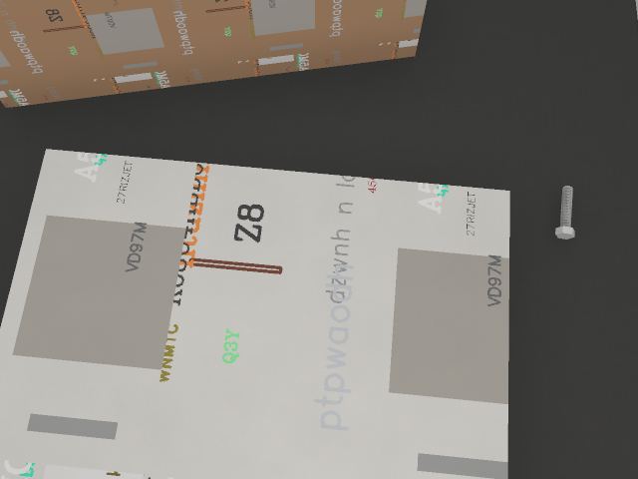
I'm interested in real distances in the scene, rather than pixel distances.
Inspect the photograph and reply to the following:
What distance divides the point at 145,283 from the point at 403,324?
0.114 metres

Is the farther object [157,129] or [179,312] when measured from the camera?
[157,129]

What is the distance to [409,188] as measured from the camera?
339 millimetres

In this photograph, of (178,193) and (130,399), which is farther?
(178,193)

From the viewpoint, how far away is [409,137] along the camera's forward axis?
368mm

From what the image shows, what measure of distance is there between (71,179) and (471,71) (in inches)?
8.16

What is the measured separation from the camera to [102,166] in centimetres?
34.2

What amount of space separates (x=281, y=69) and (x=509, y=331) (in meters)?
0.173

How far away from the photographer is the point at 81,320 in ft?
1.038

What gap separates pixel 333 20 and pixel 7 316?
0.652 ft

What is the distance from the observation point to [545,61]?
384 mm

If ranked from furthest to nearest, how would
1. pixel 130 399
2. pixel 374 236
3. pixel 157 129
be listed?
pixel 157 129 → pixel 374 236 → pixel 130 399

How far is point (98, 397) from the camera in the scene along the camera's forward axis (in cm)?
30.5

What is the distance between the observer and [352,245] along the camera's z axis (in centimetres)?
32.9

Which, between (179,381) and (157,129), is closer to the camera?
(179,381)

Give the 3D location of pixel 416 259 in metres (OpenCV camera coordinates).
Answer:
(0.043, 0.009, 0.326)

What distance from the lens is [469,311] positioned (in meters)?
0.318

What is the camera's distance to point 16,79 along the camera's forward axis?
35.2cm

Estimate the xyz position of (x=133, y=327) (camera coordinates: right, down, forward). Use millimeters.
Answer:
(-80, 38, 315)

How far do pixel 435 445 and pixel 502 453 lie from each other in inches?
1.08

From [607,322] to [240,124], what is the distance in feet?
0.656

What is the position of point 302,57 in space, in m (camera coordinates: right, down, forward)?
(-0.008, -0.092, 0.370)

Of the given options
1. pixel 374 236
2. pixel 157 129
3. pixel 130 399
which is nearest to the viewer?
pixel 130 399
